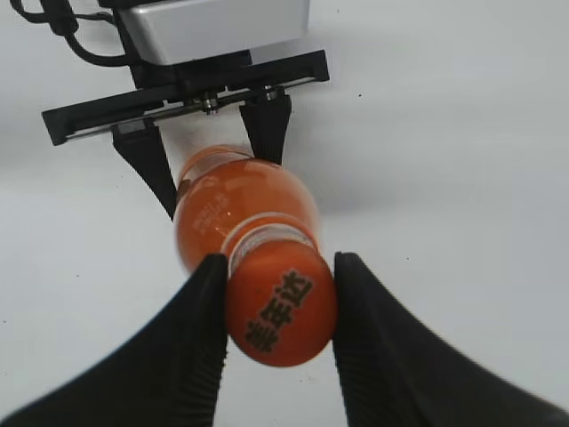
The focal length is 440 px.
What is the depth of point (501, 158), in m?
0.397
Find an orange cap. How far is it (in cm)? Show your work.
Position in the image: (281, 302)
Endpoints: (281, 241), (281, 366)
Size in pixels = 366 - 241 = 125 px
Real size ~ 2.9 cm
Depth = focal length * real size / size in pixels = 440 * 2.9 / 125 = 10.2 cm
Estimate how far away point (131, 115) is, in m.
0.237
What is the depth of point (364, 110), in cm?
36.7
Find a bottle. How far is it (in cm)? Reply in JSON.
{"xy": [245, 209], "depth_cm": 14.8}
